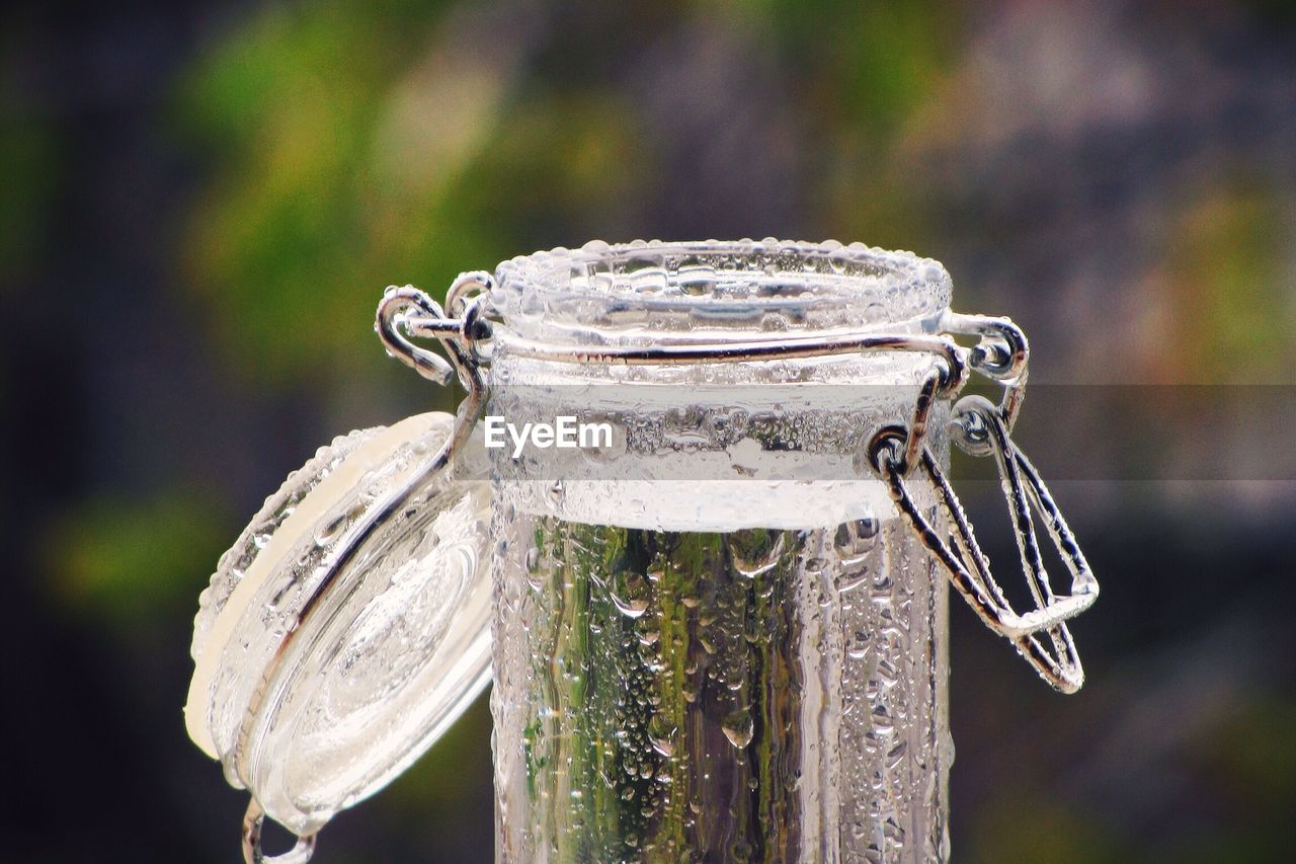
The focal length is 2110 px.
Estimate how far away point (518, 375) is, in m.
0.23
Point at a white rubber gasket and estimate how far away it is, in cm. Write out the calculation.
Pixel: (282, 549)
Opposite edges: (184, 723), (430, 411)
Size in the image = sqrt((430 - 184)**2 + (723 - 411)**2) = 397 px
Real size ~ 4.3 cm
Depth = focal length * real size / size in the image = 2110 * 4.3 / 397 = 22.9 cm
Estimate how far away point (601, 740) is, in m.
0.23
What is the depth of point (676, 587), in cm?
22.2
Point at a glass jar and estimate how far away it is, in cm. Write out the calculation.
Pixel: (714, 564)
Opposite edges: (699, 248), (725, 855)
Size in the image = sqrt((725 - 699)**2 + (855 - 248)**2) = 608 px
Real size ~ 6.4 cm
Depth = focal length * real size / size in the image = 2110 * 6.4 / 608 = 22.2 cm
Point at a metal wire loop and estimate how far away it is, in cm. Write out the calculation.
Pixel: (977, 563)
Opposite edges: (902, 428), (1081, 683)
Size in the image = sqrt((1081 - 902)**2 + (683 - 428)**2) = 312 px
Real size ~ 3.3 cm
Depth = focal length * real size / size in the image = 2110 * 3.3 / 312 = 22.3 cm
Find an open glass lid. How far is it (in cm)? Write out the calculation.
Pixel: (345, 623)
Opposite edges: (248, 849), (446, 416)
Size in the image = sqrt((446 - 248)**2 + (849 - 416)**2) = 476 px
Real size ~ 5.3 cm
Depth = focal length * real size / size in the image = 2110 * 5.3 / 476 = 23.5 cm
